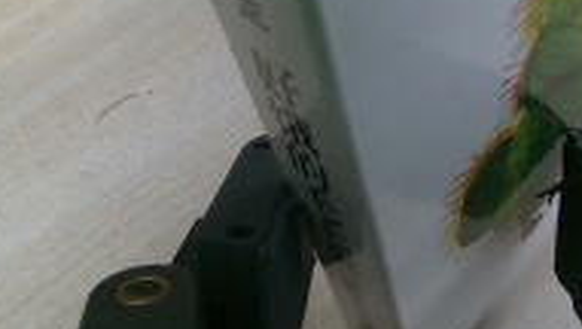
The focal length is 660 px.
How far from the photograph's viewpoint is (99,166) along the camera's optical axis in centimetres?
13.4

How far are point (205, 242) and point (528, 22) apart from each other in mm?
43

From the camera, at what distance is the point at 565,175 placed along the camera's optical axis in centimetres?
9.2

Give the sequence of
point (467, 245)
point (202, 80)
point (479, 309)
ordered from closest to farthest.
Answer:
point (467, 245)
point (479, 309)
point (202, 80)

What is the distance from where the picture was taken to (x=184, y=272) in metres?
0.074

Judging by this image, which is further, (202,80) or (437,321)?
(202,80)

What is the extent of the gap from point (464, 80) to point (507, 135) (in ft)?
0.055

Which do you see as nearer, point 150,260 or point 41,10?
point 150,260

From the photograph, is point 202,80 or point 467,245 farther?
point 202,80

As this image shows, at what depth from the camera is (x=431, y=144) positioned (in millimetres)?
69

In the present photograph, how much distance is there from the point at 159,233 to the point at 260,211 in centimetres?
5.5

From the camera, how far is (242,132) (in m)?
0.138

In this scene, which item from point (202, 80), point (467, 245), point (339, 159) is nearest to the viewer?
point (339, 159)

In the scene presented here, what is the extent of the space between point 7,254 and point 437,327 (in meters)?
0.079

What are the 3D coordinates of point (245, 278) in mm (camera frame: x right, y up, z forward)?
(-5, -12, 74)

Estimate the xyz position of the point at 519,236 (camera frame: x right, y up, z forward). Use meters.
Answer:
(0.036, -0.011, 0.100)

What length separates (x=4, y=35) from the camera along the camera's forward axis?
0.146m

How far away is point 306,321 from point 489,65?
6.9 cm

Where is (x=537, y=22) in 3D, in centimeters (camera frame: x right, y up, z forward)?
(2.8, 1.6, 7.1)

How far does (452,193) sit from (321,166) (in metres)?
0.019

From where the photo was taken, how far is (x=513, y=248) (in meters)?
0.100

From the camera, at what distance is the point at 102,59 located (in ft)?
0.473

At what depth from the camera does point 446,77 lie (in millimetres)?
64
